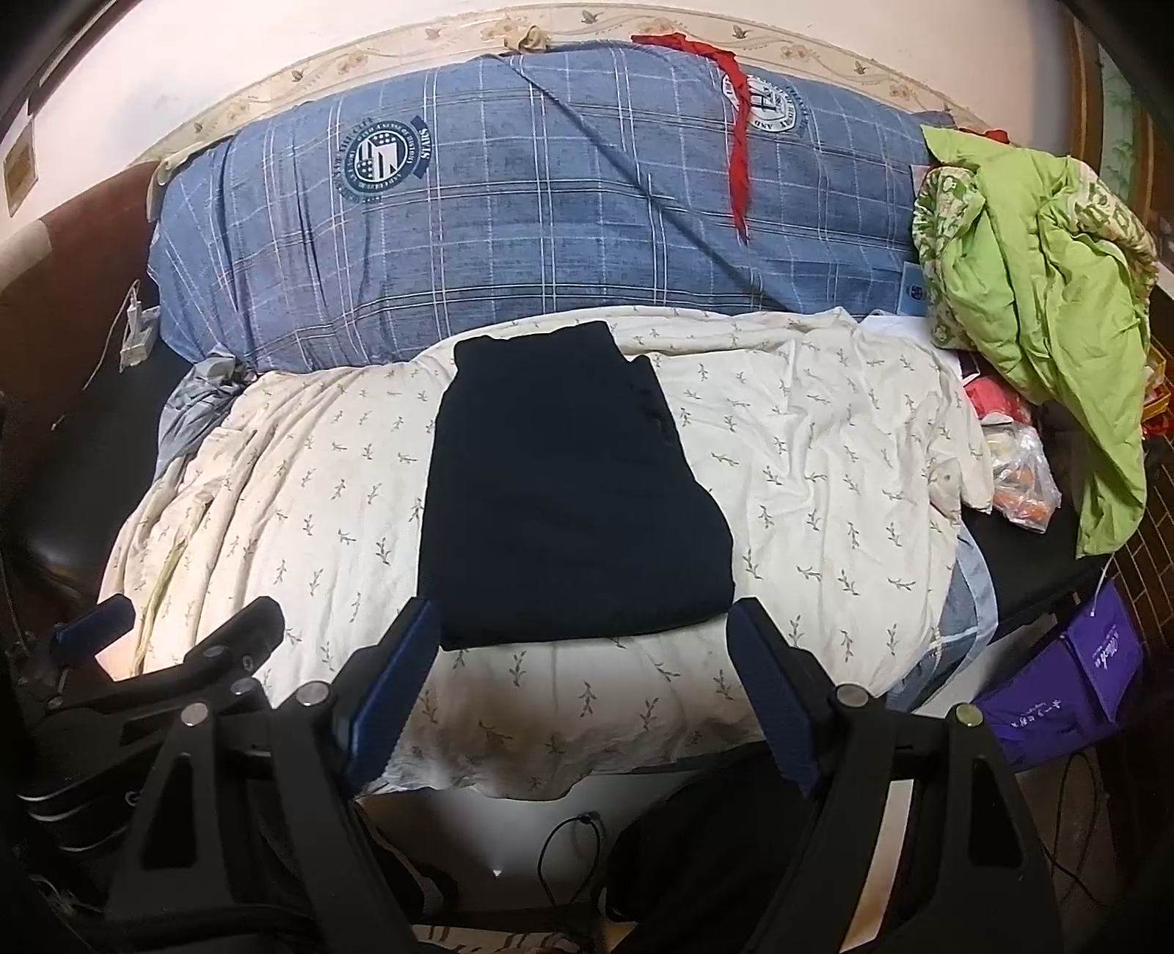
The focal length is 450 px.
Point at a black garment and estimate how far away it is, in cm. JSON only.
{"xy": [569, 518], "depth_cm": 31.3}
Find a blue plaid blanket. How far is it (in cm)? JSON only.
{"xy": [368, 223], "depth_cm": 52.0}
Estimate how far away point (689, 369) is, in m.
0.519
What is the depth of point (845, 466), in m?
0.398
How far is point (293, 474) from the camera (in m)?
0.433
